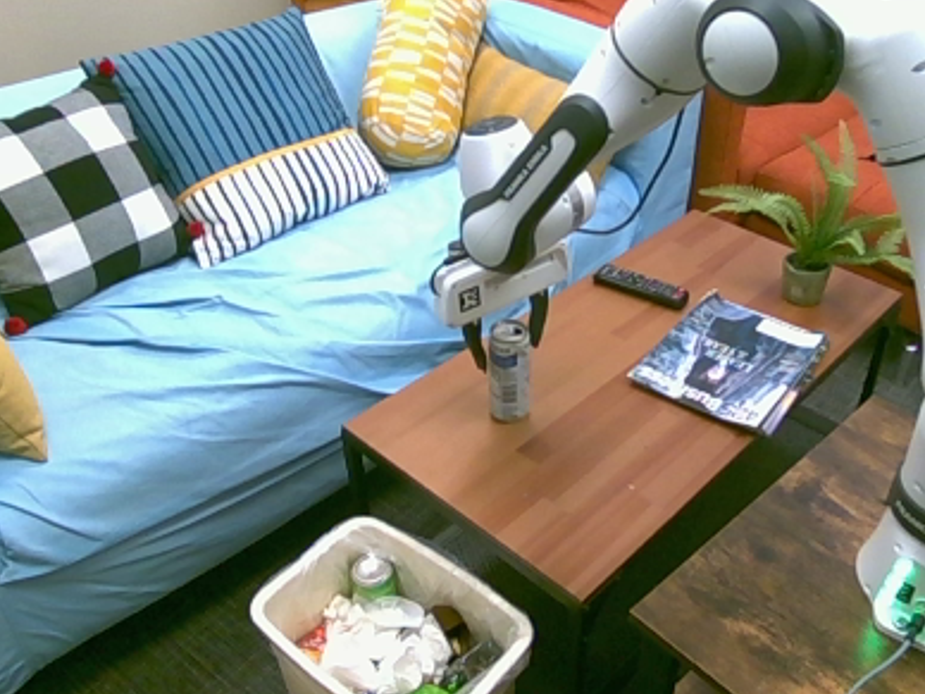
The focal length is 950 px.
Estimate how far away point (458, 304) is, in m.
1.209
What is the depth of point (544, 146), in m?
0.959
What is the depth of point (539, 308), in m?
1.307
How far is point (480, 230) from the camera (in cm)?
104.1
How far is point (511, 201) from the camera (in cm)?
100.9
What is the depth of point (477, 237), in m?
1.046
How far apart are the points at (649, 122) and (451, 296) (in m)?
0.376
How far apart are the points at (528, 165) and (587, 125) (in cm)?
8.5
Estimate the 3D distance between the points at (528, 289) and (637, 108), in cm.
39.9
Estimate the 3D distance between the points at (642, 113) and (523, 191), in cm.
15.2
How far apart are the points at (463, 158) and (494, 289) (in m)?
0.187
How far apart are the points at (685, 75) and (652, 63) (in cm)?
3.3
